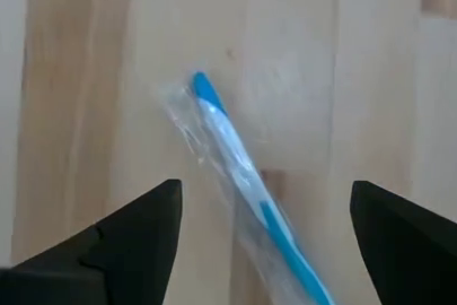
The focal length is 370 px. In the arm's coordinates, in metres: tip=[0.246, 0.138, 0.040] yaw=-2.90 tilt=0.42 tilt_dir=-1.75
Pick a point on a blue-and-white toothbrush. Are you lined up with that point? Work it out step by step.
Blue-and-white toothbrush: pixel (249, 193)
Spot straight below the gripper: (235, 176)
Offset right in the image ≈ 0.006 m
Offset up in the image ≈ -0.008 m
Image right, in the arm's axes = (cos(yaw), sin(yaw)) = (cos(-2.90), sin(-2.90)) = (-0.971, -0.239)
Image up, in the arm's axes = (-sin(yaw), cos(yaw)) = (0.239, -0.971)
Move = offset right × image right + offset up × image up = 0.006 × (-0.971, -0.239) + (-0.008) × (0.239, -0.971) = (-0.008, 0.006) m
New position = tip + move = (0.246, 0.138) + (-0.008, 0.006) = (0.238, 0.144) m
Distance to move = √((-0.008)² + 0.006²) = 0.010 m
Lined up (within 0.02 m)? 0.010 < 0.02, so yes
